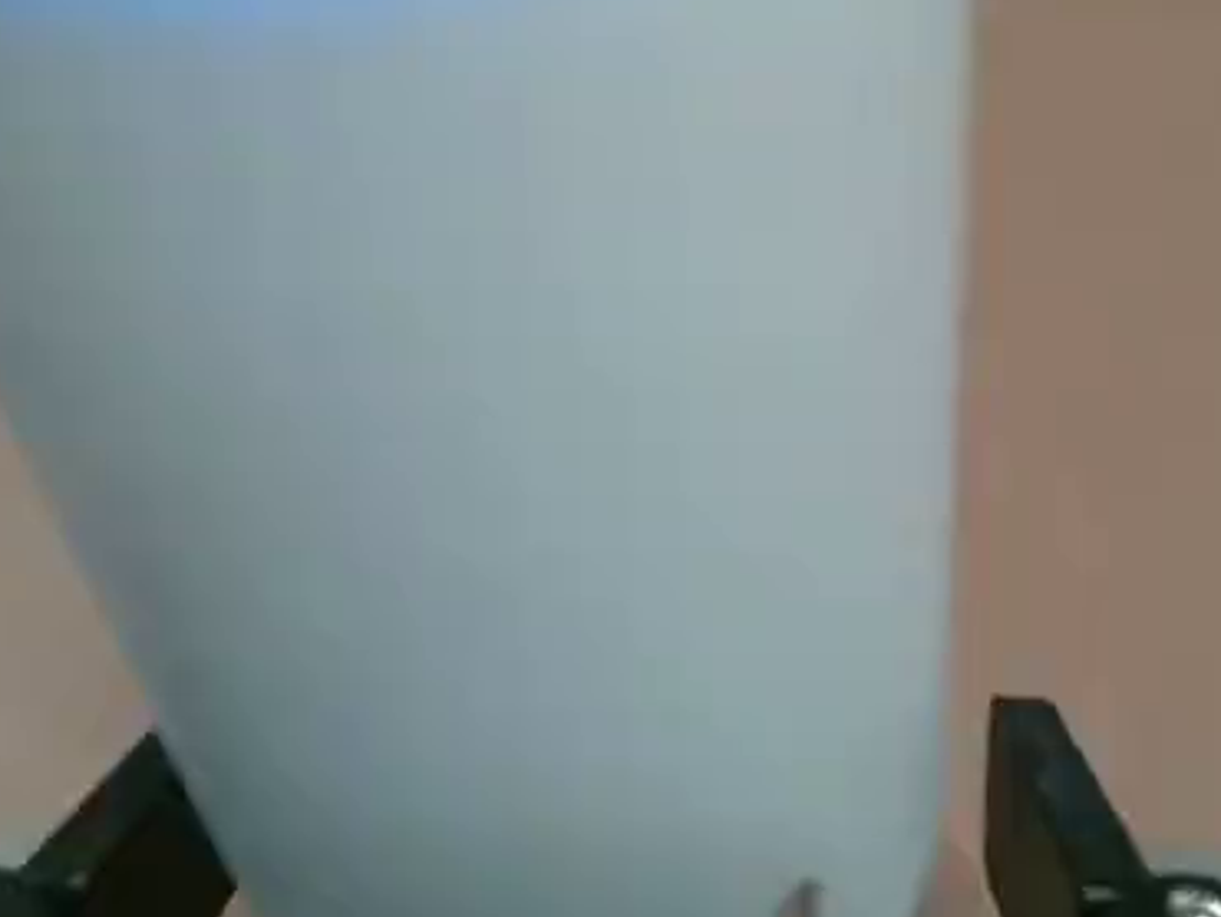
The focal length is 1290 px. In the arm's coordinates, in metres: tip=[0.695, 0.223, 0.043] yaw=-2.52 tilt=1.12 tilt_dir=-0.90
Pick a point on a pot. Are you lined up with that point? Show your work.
Pot: at (424, 249)
Spot straight below the gripper: (664, 900)
Gap right in the image ≈ 0.005 m (measured parallel to the ground, though from here the point appears left of the landing spot)
Gap up in the image ≈ -0.044 m (measured parallel to the ground, though from here the point appears above the landing spot)
Image right, in the arm's axes = (cos(yaw), sin(yaw)) = (cos(-2.52), sin(-2.52)) = (-0.813, -0.582)
Image up, in the arm's axes = (-sin(yaw), cos(yaw)) = (0.582, -0.813)
Move = gap right * image right + gap up * image up = 0.005 * (-0.813, -0.582) + (-0.044) * (0.582, -0.813) = (-0.030, 0.033) m
New position = tip + move = (0.695, 0.223) + (-0.030, 0.033) = (0.665, 0.256) m
Distance to move = sqrt((-0.030)^2 + 0.033^2) = 0.045 m
Lined up (within 0.02 m)? 0.045 >= 0.02, so no
